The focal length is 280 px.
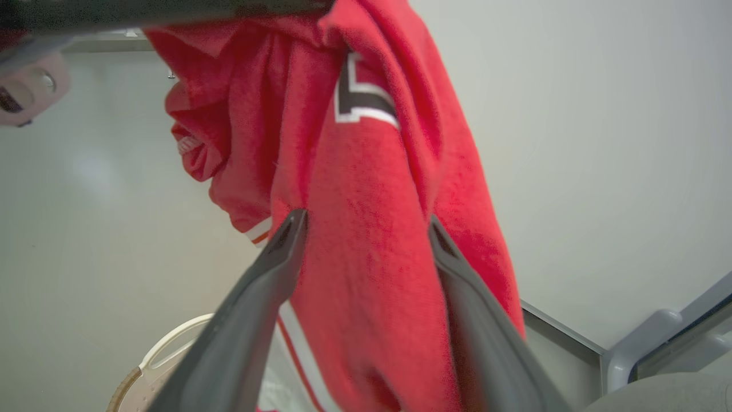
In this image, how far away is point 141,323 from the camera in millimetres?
516

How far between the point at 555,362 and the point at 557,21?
70.0cm

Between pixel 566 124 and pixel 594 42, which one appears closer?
pixel 594 42

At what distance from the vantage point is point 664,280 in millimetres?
483

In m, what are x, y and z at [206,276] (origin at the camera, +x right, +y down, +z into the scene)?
(-0.352, 0.159, 0.626)

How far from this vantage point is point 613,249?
0.515 metres

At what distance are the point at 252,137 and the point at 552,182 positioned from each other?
58.4 cm

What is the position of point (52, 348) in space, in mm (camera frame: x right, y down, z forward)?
(-535, 247, 449)

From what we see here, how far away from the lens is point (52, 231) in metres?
0.626

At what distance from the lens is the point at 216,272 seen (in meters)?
0.639

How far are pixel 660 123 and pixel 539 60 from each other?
0.689ft

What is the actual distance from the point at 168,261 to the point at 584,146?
2.891ft

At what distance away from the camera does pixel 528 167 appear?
54.6cm

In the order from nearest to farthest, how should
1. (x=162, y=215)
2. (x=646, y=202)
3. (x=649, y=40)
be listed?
(x=649, y=40), (x=646, y=202), (x=162, y=215)

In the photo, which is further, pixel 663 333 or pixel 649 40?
pixel 663 333

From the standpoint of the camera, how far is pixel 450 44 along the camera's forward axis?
54.1 cm

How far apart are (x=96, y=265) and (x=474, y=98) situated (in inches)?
34.36

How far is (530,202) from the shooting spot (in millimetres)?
570

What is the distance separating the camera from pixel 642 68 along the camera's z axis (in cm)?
39.8

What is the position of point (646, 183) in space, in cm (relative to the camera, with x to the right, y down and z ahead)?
(48.0, -3.8, 44.9)

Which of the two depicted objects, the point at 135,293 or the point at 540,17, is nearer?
the point at 540,17

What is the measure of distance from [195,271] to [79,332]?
215mm

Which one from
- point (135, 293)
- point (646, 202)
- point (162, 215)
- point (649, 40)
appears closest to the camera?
point (649, 40)
